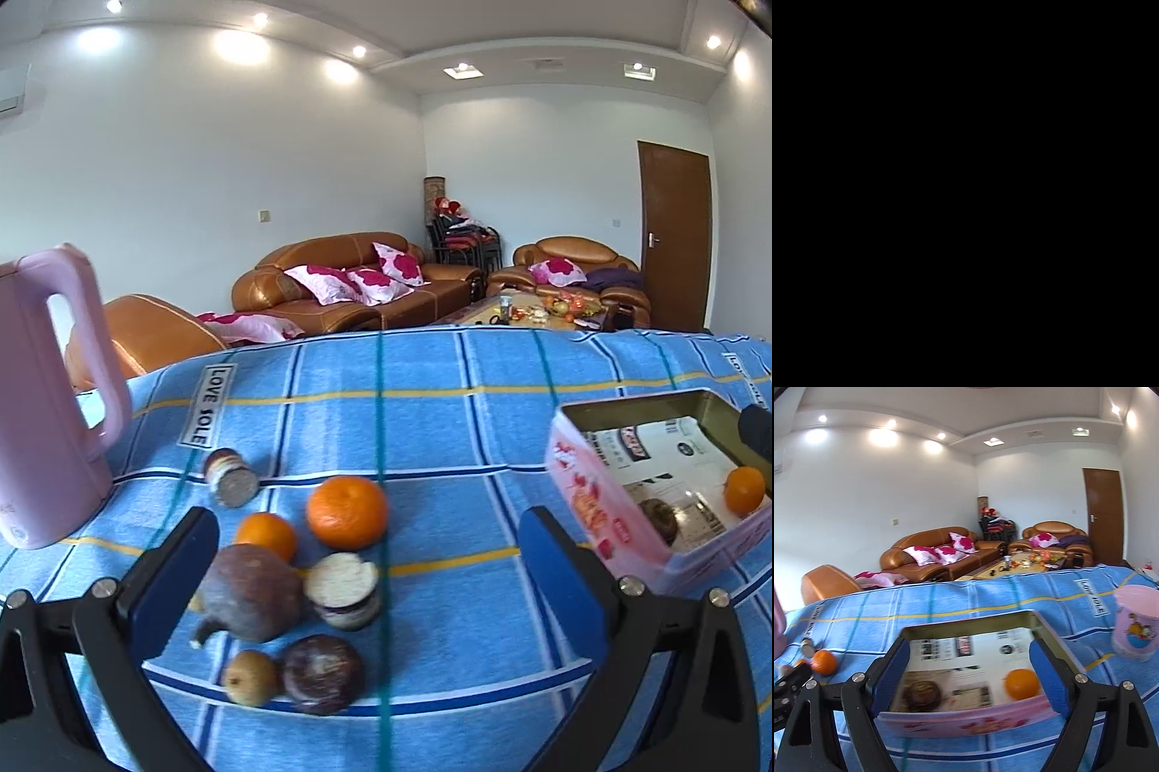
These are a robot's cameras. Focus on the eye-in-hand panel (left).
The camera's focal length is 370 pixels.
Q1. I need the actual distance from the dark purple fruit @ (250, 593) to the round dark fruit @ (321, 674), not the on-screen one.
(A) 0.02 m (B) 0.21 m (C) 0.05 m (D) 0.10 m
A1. C

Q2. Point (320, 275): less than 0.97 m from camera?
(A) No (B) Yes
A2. A

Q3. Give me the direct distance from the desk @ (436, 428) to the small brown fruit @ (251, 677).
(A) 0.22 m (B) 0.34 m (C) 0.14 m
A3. A

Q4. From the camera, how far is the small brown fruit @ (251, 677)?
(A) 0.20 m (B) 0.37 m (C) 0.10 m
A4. C

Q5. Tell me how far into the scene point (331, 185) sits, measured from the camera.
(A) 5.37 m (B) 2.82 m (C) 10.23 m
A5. B

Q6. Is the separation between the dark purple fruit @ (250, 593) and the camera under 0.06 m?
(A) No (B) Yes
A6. A

